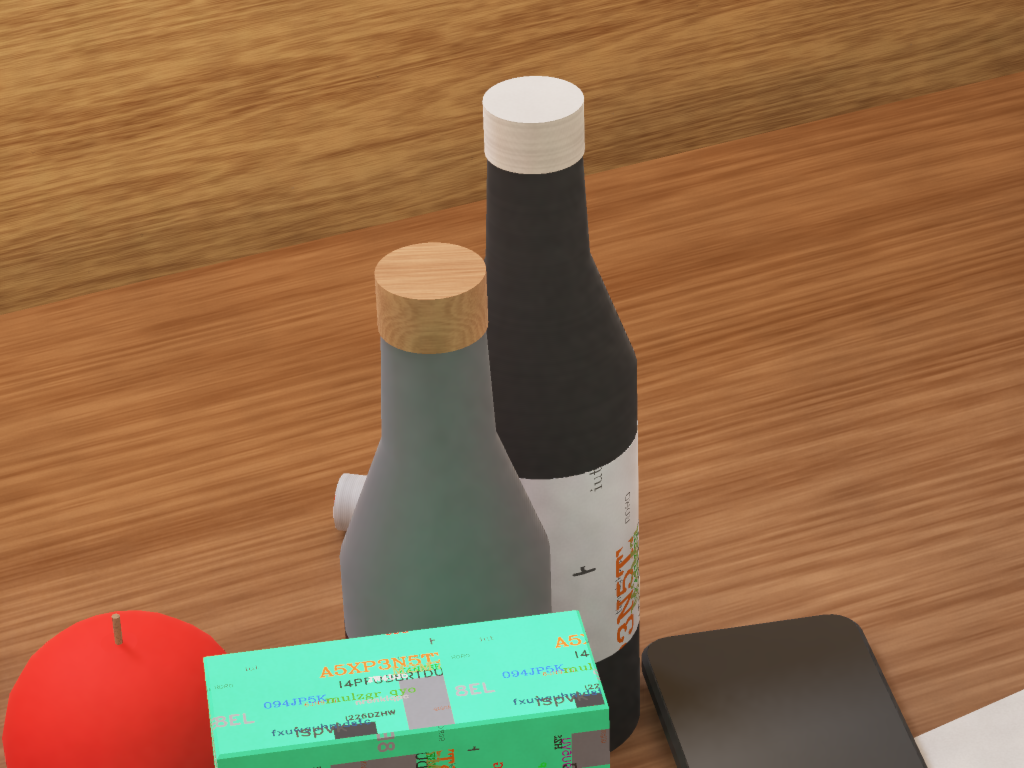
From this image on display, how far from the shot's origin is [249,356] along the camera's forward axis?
48.14 inches

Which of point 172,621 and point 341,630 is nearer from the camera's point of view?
point 172,621

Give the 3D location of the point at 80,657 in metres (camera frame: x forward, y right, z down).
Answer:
(0.943, -0.133, 0.084)

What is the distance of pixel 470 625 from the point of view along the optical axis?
2.475ft

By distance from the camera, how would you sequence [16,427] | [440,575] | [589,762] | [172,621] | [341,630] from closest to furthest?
[589,762] → [440,575] → [172,621] → [341,630] → [16,427]

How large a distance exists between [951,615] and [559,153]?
0.26 meters

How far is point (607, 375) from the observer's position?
935mm

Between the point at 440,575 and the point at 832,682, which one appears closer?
the point at 440,575

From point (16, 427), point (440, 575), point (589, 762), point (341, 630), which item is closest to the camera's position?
point (589, 762)

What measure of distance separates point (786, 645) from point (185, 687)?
0.22 meters

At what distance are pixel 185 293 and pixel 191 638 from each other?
0.33 m

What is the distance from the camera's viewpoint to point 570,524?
952mm

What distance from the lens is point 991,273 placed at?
126.0 centimetres

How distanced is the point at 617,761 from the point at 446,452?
209 mm

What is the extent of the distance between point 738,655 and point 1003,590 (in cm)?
10.7

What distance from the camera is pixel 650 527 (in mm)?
1116

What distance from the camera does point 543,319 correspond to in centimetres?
92.2

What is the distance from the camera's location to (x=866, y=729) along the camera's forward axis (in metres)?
1.00

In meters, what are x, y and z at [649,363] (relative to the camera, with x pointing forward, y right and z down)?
(1.209, 0.054, -0.008)

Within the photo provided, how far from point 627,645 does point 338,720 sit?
0.922 feet

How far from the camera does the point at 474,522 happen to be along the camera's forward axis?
33.11 inches

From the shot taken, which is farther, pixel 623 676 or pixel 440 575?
pixel 623 676

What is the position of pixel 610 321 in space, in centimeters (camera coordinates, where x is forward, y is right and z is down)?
(93.7, 3.0, -1.9)
